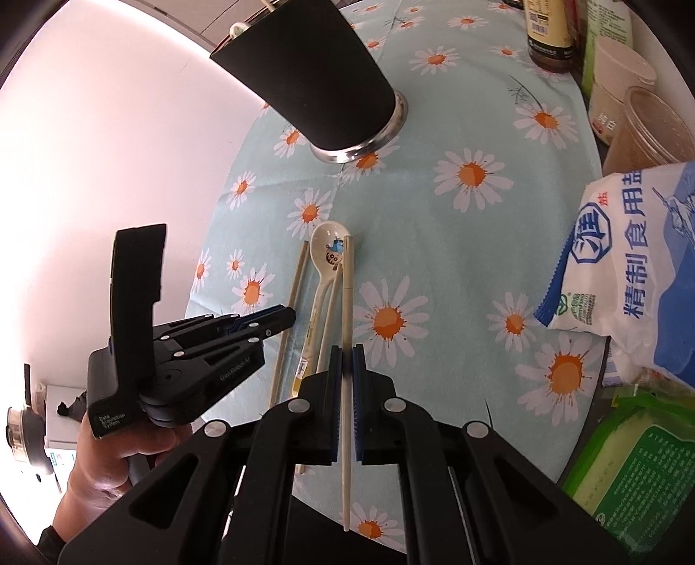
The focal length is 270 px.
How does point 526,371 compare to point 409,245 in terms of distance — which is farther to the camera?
point 409,245

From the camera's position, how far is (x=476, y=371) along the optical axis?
0.507 ft

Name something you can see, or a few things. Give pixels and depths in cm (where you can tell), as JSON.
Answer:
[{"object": "spoon", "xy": [328, 257], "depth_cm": 22.9}, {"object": "green packet", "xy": [630, 456]}, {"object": "pale chopstick", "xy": [348, 287]}]

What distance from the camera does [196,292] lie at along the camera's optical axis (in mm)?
343

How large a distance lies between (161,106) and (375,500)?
1695mm

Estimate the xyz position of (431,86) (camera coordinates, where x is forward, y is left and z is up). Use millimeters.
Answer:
(212, -92, 214)

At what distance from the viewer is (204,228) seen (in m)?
1.431

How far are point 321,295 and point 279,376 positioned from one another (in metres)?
0.090

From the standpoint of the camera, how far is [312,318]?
21.5cm

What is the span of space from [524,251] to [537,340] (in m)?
0.060

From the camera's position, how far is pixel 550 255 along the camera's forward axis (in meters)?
0.140

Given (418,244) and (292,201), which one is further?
(292,201)

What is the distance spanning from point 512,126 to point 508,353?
0.610 ft

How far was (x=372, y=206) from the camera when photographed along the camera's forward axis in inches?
8.68

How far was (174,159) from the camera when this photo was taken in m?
1.117

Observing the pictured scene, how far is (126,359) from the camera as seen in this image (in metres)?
0.093

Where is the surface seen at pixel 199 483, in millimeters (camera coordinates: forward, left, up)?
(43, 34, -45)

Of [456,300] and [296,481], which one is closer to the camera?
[456,300]
